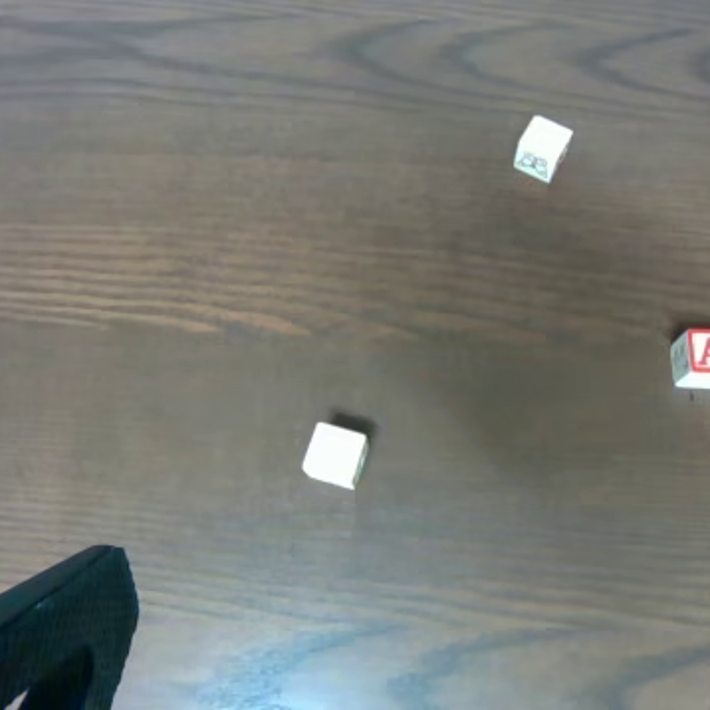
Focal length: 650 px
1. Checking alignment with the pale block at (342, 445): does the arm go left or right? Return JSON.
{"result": "left"}
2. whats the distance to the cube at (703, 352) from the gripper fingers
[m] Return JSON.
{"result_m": 0.359}
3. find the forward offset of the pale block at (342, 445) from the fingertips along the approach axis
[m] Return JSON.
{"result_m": 0.250}
